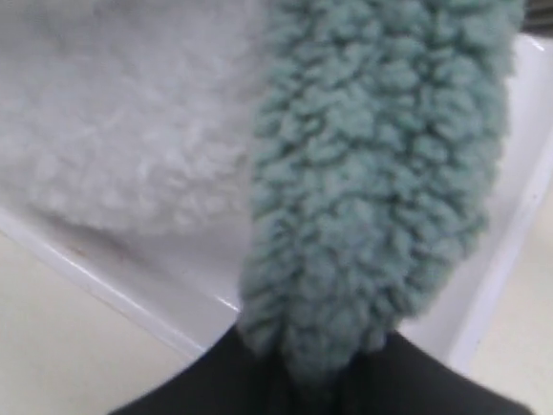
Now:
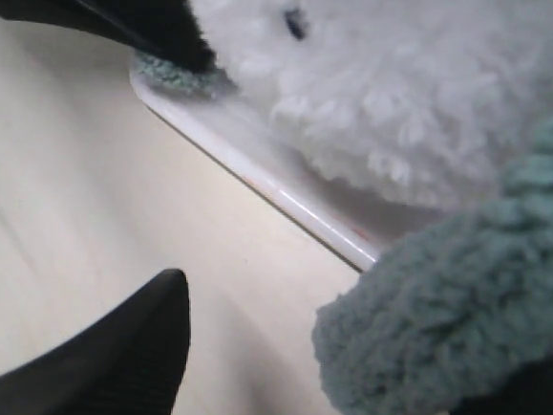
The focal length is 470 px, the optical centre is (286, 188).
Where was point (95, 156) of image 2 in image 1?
out of view
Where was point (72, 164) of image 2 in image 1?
out of view
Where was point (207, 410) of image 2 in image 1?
out of view
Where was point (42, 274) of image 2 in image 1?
out of view
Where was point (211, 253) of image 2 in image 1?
out of view
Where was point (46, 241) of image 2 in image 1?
out of view
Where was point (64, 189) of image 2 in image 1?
out of view
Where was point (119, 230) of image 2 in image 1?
out of view
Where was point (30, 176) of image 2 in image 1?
out of view
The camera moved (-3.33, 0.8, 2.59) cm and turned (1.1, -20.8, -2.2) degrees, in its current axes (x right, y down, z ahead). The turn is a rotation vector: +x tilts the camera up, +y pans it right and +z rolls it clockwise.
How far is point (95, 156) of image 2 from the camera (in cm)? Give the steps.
Same point in image 1: out of view, so can't triangulate
Depth by eye: about 20.6 cm
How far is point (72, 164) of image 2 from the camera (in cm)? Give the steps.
Same point in image 1: out of view, so can't triangulate
Depth by eye: about 20.8 cm
